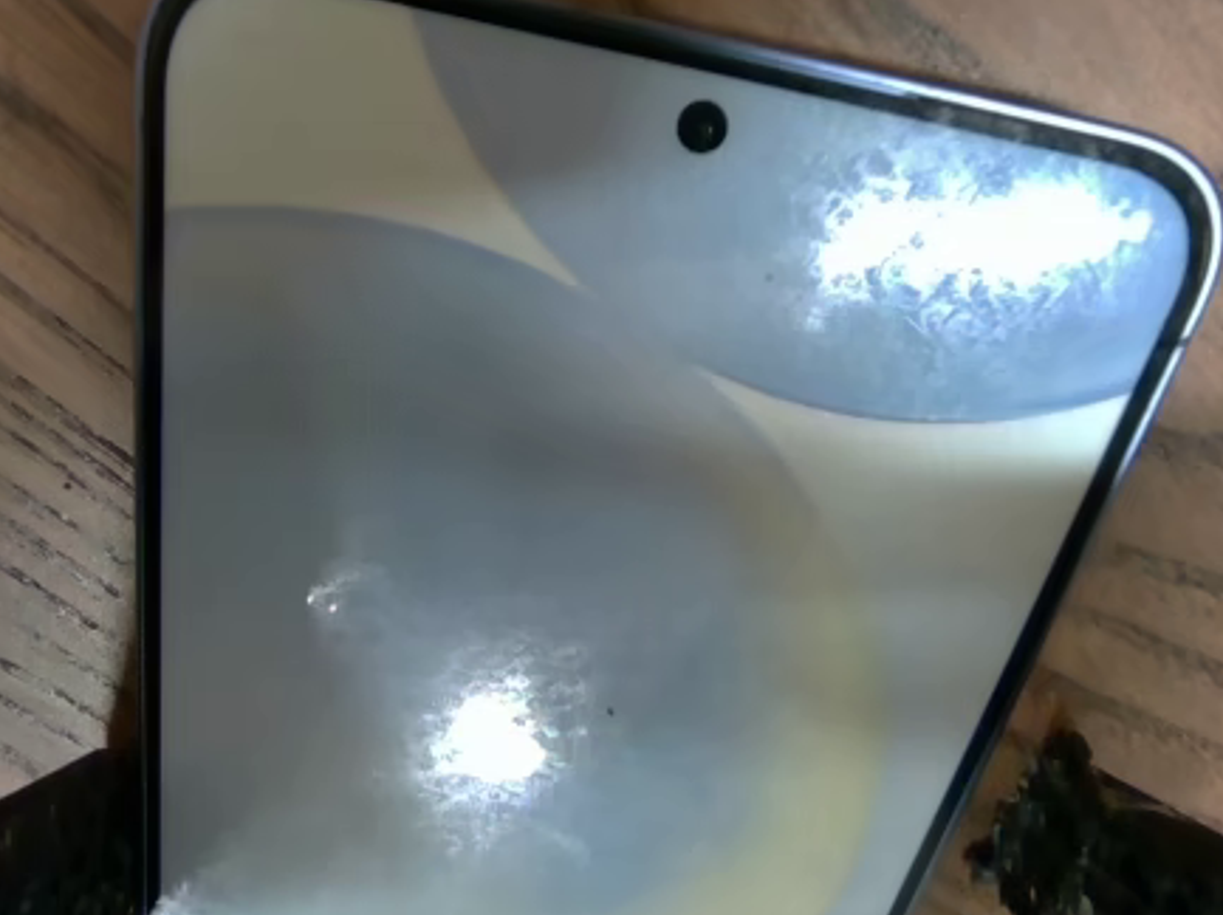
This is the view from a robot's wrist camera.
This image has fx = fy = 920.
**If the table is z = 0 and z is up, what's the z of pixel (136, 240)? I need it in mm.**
0mm

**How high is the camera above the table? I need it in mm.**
75mm

